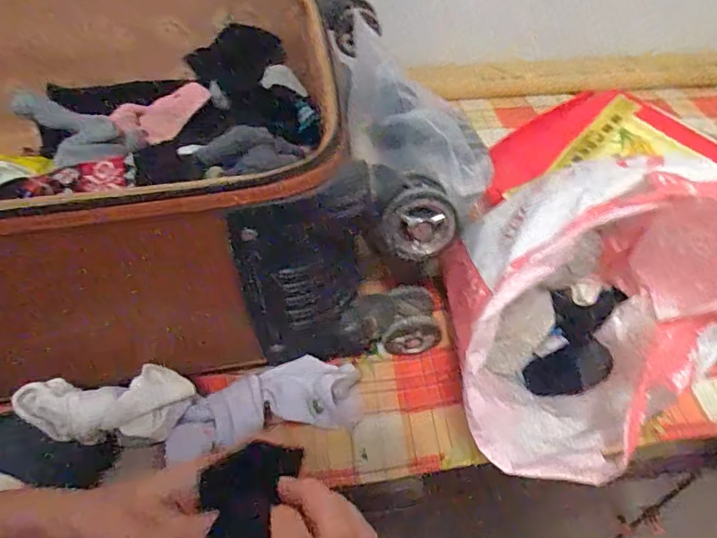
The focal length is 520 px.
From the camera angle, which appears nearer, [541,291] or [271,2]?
[541,291]

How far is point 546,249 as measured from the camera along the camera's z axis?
292 mm

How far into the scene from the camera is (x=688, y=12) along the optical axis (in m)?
0.759

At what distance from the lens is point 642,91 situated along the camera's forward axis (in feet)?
2.561

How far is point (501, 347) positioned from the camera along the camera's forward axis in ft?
1.362

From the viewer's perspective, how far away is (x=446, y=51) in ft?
2.769

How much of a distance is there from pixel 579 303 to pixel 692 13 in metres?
0.608

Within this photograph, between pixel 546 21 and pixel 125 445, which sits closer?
pixel 125 445

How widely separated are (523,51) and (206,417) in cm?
75.9

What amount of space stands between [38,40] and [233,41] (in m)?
0.210

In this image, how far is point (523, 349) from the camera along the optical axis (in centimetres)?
42.7

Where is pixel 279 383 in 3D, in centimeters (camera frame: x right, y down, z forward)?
(-6.5, 9.5, 43.5)

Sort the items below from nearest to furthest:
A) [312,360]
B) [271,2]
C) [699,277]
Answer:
[699,277] < [312,360] < [271,2]

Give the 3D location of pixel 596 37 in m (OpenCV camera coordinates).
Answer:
(0.382, -0.369, 0.818)

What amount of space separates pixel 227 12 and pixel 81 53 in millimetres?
176

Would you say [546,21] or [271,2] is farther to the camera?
[546,21]

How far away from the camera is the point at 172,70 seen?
63.8cm

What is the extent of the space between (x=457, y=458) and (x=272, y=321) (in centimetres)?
18.4

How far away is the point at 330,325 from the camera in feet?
1.435

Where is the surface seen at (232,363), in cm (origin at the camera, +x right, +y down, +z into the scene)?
(-10.6, 8.0, 44.9)

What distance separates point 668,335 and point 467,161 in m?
0.180

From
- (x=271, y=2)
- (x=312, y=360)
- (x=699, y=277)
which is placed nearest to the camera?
(x=699, y=277)

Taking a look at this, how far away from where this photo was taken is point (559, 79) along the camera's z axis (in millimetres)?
785
